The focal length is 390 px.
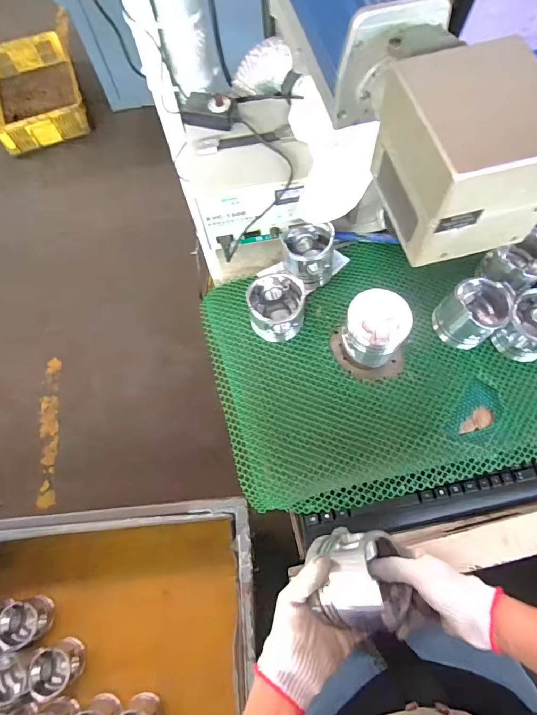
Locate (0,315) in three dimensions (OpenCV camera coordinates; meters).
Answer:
(-1.088, -0.172, 1.590)

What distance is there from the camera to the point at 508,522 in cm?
60.1

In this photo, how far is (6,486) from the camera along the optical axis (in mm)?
1502

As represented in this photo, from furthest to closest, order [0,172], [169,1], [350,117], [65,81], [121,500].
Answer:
1. [65,81]
2. [0,172]
3. [121,500]
4. [169,1]
5. [350,117]

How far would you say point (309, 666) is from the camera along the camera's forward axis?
385 mm

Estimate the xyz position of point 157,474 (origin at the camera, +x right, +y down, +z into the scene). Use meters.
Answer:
(-0.449, 0.475, 1.583)

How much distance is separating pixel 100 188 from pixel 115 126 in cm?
28.8

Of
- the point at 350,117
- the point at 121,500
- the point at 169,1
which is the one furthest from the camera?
the point at 121,500

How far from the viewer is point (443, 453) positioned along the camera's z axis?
0.589 metres

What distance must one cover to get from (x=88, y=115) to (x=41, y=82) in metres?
0.392

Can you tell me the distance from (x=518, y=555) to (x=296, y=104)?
78.0 centimetres

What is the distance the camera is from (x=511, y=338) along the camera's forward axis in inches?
24.26

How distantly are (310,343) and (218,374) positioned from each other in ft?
0.531

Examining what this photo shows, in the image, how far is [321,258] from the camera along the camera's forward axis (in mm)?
666

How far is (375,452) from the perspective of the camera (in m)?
0.586

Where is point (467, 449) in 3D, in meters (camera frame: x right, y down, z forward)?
(0.302, 0.140, 0.593)

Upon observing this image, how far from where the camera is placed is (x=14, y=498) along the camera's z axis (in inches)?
59.02

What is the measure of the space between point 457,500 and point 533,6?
0.674 m

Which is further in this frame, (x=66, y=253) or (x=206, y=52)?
(x=66, y=253)

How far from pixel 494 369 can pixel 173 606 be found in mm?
898

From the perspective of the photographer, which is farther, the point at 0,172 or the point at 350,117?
the point at 0,172

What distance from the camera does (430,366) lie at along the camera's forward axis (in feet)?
2.069

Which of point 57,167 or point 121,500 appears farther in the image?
point 57,167
